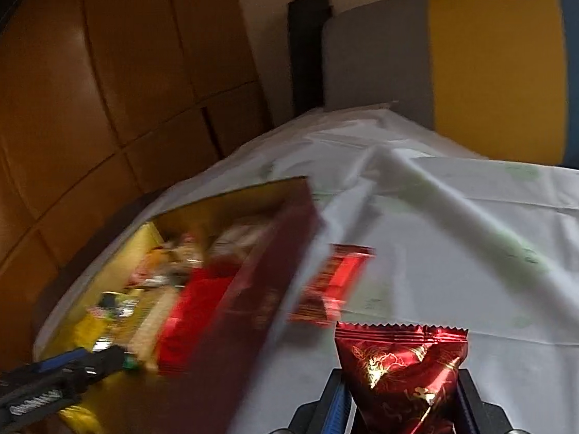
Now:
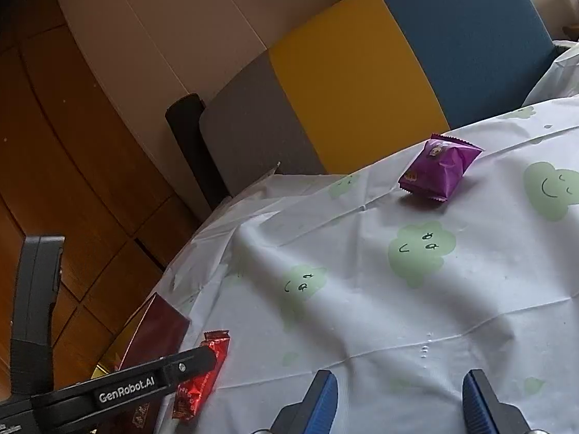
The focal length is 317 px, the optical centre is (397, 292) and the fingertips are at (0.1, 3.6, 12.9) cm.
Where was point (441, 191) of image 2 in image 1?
out of view
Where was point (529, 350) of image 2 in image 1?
out of view
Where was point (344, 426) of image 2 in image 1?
out of view
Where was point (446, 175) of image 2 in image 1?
out of view
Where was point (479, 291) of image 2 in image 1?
out of view
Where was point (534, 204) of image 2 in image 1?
out of view
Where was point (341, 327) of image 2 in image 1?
out of view
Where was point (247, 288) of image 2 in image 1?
[428, 224]
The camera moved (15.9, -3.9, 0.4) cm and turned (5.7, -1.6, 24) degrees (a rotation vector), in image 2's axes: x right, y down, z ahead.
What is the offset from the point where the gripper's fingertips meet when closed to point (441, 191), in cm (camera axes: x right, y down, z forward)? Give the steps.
In image 1: out of view, so can't triangulate
Depth ≈ 22.7 cm
Right of the camera ≈ 3.2 cm
Down from the camera ≈ -7.6 cm
From the fingertips = (right, down, depth) − fingertips = (3.2, -7.6, 22.7) − (0.1, 3.6, 12.9) = (3.1, -11.2, 9.8) cm
If I closed now, would that point be between the fingertips? no
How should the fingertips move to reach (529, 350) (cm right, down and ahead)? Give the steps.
In image 1: out of view, so can't triangulate
Depth ≈ 12.2 cm
Right of the camera ≈ 5.4 cm
Down from the camera ≈ 2.4 cm
From the fingertips = (right, down, depth) − fingertips = (5.4, 2.4, 12.2) − (0.1, 3.6, 12.9) = (5.3, -1.2, -0.7) cm
If I closed now, would that point be between the fingertips? no
